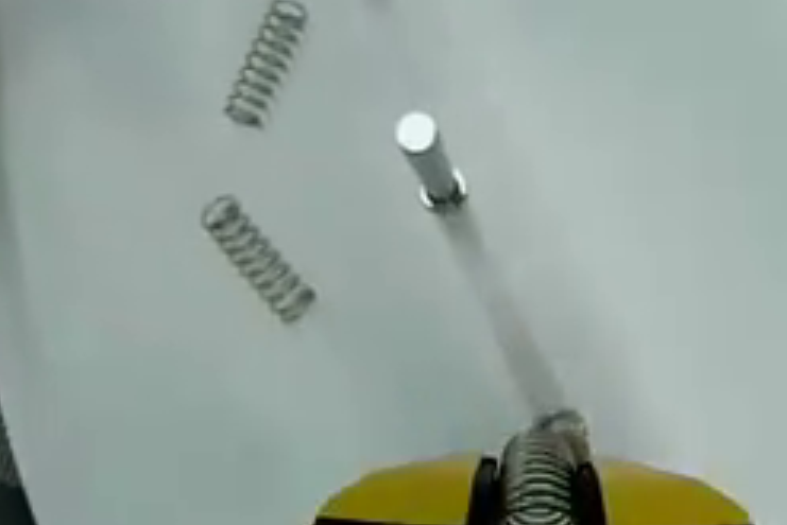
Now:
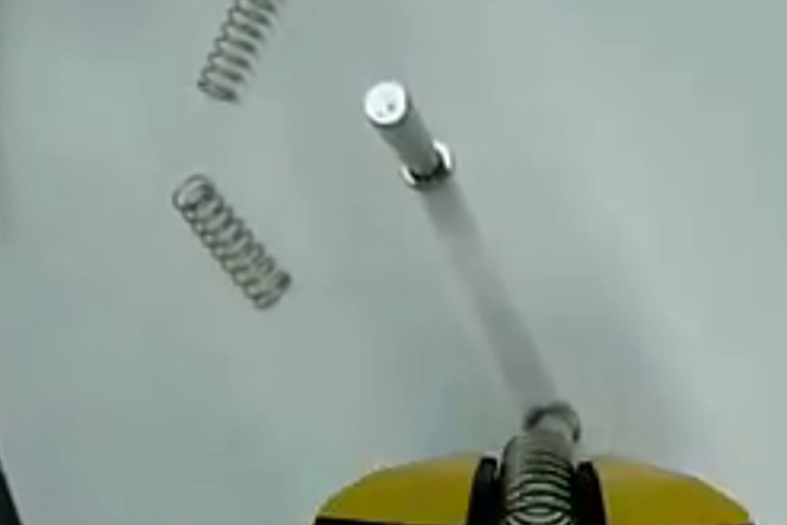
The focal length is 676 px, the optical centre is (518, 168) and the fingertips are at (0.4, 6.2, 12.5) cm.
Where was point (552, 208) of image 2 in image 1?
[561, 232]
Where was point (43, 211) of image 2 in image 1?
[67, 228]
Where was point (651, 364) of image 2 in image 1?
[652, 378]
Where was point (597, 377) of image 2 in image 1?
[603, 391]
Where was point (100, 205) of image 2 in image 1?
[125, 223]
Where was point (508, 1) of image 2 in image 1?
[518, 38]
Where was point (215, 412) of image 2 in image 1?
[237, 422]
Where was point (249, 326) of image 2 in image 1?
[273, 341]
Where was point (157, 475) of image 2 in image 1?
[176, 483]
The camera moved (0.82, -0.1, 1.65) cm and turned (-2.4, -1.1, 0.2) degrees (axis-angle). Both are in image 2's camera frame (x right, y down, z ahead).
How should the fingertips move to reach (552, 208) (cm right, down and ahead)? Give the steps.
Same point in image 1: (561, 232)
Lens distortion: small
With the camera's turn undone = (561, 232) rotated by (2.4, 1.1, -0.2) degrees = (574, 203)
Shift in x = 574 - 552 = 22 px
Pixels from centre = 574 - 518 = 56 px
Depth = (focal length * move right - pixels from centre * move ahead) / shift = (676 * 0.82 - 56 * 1.65) / 22 = (554.32 - 92.4) / 22 = 461.92 / 22 = 21.0 cm
Right of the camera = (x - centre x) * depth / focal length = (552 - 518) * 21.0 / 676 = 1.1 cm
Down from the camera = (y - centre y) * depth / focal length = (208 - 168) * 21.0 / 676 = 1.2 cm
Offset = (right, down, depth) - fingertips = (1.1, 1.2, 21.0) - (0.4, 6.2, 12.5) = (0.7, -5.0, 8.5) cm
Would closing now pinch that exact spot? no
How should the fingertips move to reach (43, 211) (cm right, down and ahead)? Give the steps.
Same point in image 1: (67, 228)
Lens distortion: too large to triangulate
Estimated depth ~ 22.9 cm
Right of the camera ~ -19.7 cm
Down from the camera ~ 1.8 cm
Offset = (right, down, depth) - fingertips = (-19.7, 1.8, 22.9) - (0.4, 6.2, 12.5) = (-20.1, -4.4, 10.4) cm
Would closing now pinch that exact spot? no
